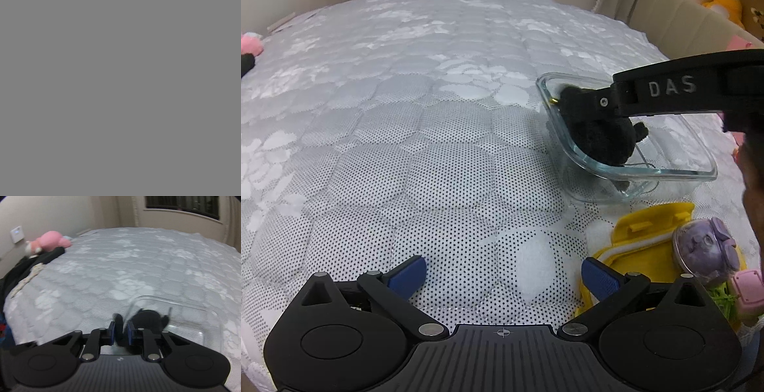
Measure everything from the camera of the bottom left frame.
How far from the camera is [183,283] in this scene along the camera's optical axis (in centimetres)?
32.1

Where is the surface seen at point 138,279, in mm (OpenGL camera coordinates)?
(60, 61, -363)

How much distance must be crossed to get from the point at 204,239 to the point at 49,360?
3.896 feet

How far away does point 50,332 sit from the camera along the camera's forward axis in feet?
0.83

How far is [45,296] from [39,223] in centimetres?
110.0

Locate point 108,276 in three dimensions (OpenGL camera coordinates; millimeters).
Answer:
(-44, 80, -402)

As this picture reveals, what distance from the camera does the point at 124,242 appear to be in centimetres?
67.4

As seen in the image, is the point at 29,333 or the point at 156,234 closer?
the point at 29,333

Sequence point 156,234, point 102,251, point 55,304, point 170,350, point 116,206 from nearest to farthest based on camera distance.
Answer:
1. point 170,350
2. point 55,304
3. point 102,251
4. point 156,234
5. point 116,206

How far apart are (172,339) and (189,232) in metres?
2.09

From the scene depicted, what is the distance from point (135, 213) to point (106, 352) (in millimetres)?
2203

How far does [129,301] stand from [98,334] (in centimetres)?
21.6

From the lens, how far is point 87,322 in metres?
0.27

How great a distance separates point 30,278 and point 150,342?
0.76 m

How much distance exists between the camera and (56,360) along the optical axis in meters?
0.05

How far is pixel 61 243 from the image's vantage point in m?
0.83

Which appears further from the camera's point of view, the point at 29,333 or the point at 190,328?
the point at 29,333

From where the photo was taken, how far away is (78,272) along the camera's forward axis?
18.28 inches

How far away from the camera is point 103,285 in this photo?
370mm

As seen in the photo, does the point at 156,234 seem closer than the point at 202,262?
No

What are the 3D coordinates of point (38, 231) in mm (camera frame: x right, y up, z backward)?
(-917, 747, -815)

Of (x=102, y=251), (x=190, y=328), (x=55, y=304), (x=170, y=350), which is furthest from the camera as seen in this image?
(x=102, y=251)

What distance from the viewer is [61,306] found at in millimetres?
321
